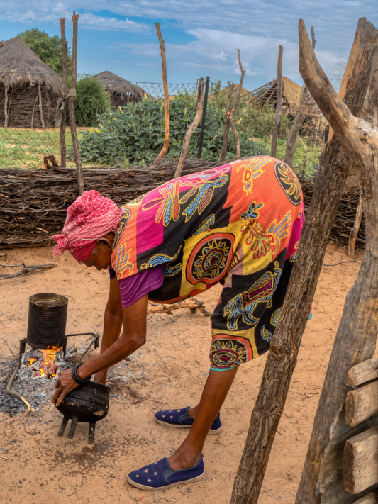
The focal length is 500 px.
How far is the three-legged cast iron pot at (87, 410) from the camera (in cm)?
260.4
